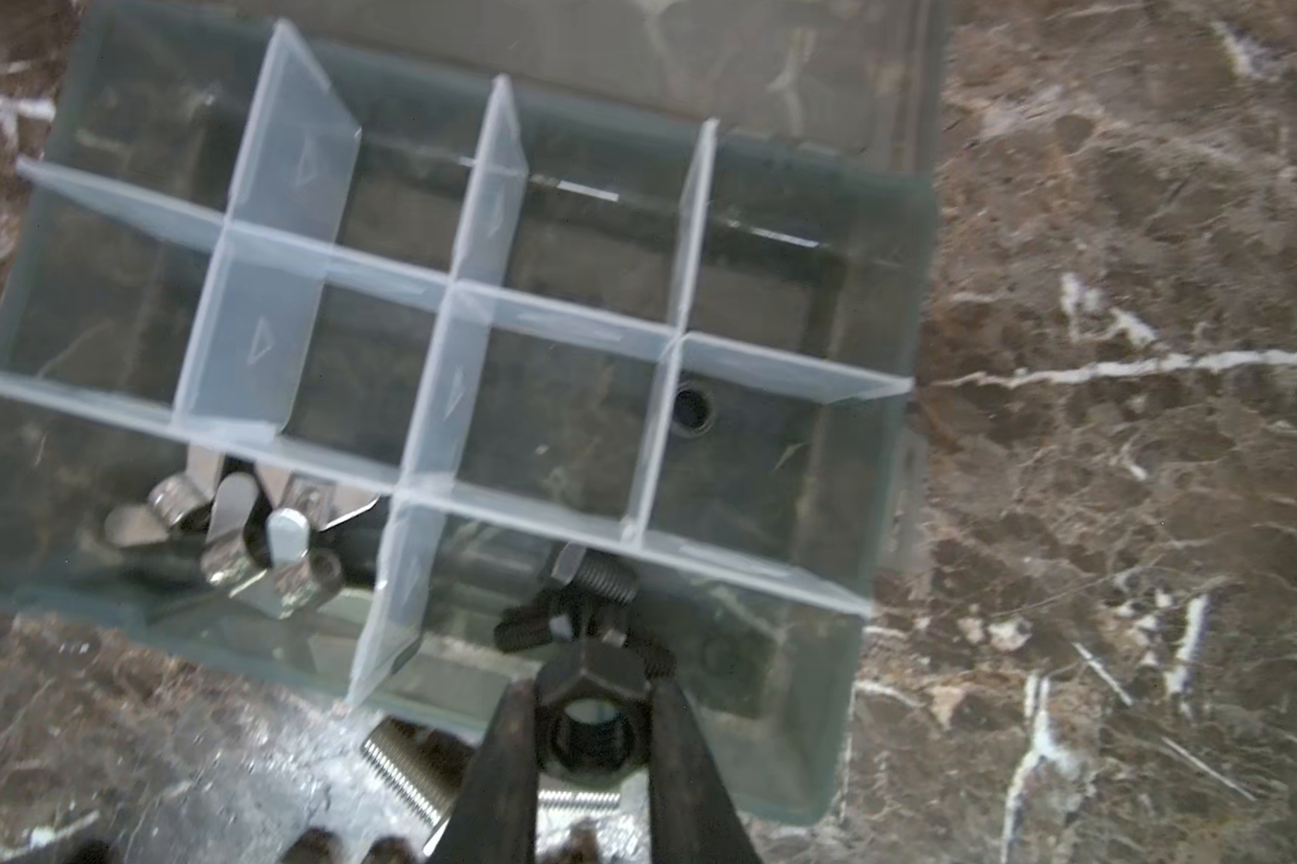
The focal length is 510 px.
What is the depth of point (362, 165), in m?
0.215
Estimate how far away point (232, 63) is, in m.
0.191
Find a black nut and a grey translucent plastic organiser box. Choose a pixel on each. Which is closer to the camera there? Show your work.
Black nut: pixel (592, 690), depth ≈ 9.0 cm
Grey translucent plastic organiser box: pixel (393, 276), depth ≈ 16.5 cm
Depths: 9.0 < 16.5
Answer: black nut
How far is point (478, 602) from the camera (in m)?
0.205
